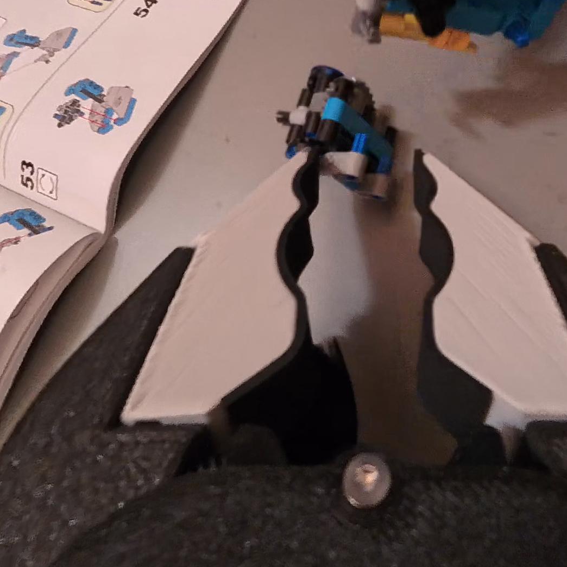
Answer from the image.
In camera coordinates, the small black-and-blue wheel assembly seen at <340, 126> has a depth of fourteen centimetres.
Looking through the camera, point <13, 95> is about twenty-one centimetres away.
From the viewpoint of this photo, point <201, 522> is six centimetres away.
Comparing the open instruction booklet seen at <77, 70> and point <287, 235>, the more distant object is the open instruction booklet seen at <77, 70>.
From the lens, point <253, 86> is about nineteen centimetres away.
The depth of point <369, 26> is eleven centimetres.
